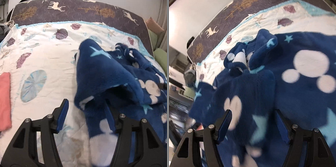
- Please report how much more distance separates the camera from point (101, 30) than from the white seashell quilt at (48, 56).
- ~27.3 cm
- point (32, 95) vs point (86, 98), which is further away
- point (32, 95)
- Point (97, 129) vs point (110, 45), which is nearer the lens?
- point (97, 129)
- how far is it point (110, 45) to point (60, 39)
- ~37.1 cm
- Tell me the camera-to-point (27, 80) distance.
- ~21.1 cm
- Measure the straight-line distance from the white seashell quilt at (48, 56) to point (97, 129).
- ~28.8 cm
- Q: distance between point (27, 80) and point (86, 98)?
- ~21.5 cm
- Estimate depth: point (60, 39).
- ~48.3 cm
